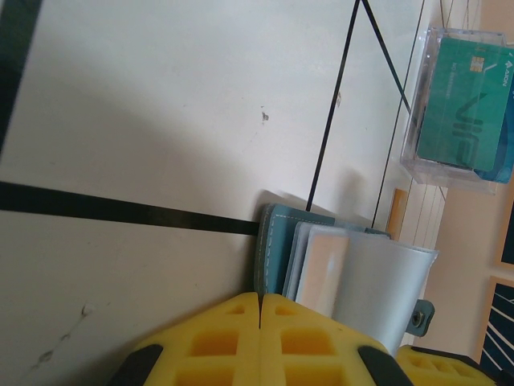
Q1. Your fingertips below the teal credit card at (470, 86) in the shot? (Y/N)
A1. Y.

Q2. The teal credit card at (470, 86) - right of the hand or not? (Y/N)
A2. Y.

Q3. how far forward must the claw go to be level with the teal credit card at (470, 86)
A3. About 6.1 in, forward only.

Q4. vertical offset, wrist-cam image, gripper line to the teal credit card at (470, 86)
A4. That's 1.7 in up, gripper frame.

